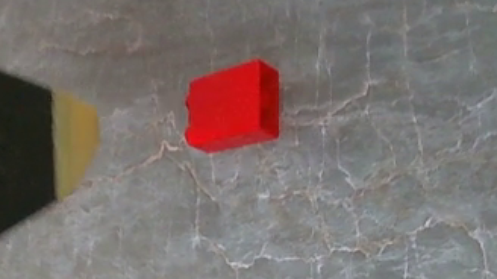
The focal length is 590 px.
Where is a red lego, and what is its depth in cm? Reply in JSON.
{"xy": [234, 105], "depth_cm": 25.2}
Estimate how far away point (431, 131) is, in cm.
21.0
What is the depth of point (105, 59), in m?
0.343
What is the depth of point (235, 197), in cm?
26.3
